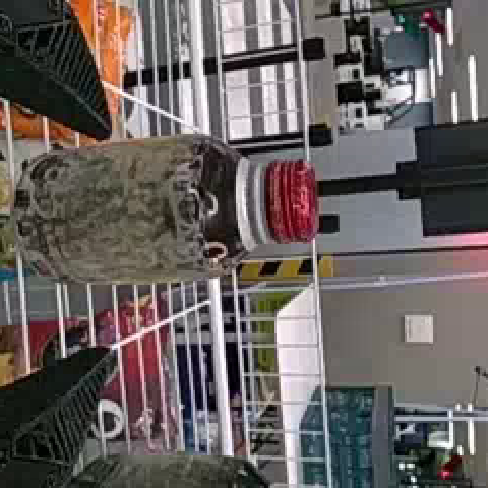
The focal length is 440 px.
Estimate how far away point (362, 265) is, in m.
2.060
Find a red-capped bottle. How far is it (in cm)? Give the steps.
Position in the image: (143, 210)
Opposite edges: (15, 218), (315, 200)
Size in pixels = √((315 − 15)² + (218 − 200)²) = 301 px
True size ≈ 12.8 cm
Depth = focal length × true size ÷ size in pixels = 440 × 12.8 ÷ 301 = 18.7 cm
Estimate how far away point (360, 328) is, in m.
2.054
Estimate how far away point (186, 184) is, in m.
0.174
